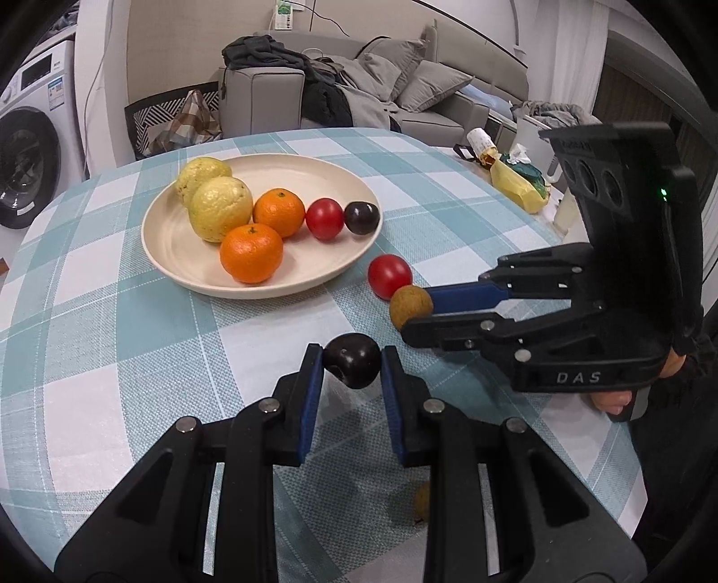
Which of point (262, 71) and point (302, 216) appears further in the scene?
point (262, 71)

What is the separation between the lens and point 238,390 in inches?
5.07

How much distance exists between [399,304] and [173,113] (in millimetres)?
1560

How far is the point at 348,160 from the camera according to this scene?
34.8 cm

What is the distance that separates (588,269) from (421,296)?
0.12m

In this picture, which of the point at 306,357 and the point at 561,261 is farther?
the point at 561,261

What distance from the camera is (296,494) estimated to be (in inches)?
3.83

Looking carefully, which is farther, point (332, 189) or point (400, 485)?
point (332, 189)

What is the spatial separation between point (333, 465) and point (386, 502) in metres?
0.03

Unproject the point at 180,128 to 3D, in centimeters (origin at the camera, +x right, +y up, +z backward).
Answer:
(-83.6, 74.6, -100.2)

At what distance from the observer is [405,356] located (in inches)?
6.31

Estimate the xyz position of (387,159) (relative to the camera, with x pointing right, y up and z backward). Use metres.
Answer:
(0.052, 0.179, -0.375)

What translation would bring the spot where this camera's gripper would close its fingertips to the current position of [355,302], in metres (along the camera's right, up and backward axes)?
(0.003, 0.021, -0.053)

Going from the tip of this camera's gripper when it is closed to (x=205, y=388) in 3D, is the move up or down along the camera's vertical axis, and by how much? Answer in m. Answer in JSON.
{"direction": "down", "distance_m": 0.022}

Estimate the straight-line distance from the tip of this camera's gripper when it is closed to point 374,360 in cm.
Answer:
1.8

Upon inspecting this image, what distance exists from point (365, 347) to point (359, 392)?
40 millimetres

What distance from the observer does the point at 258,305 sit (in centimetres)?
16.9

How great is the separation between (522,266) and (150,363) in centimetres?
24.7

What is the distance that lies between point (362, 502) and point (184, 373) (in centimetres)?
11.5

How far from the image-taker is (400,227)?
0.26 m

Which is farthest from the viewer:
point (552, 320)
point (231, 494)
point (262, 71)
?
point (262, 71)

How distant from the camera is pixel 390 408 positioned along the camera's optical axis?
0.299 feet

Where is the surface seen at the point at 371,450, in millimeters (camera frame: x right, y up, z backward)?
(10, -84, -118)

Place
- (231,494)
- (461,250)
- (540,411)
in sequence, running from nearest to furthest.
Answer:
(231,494) < (540,411) < (461,250)

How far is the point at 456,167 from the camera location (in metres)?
0.41

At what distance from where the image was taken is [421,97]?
3.906 ft

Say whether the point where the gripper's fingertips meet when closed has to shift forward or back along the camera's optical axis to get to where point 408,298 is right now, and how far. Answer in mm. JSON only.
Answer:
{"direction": "forward", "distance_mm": 27}
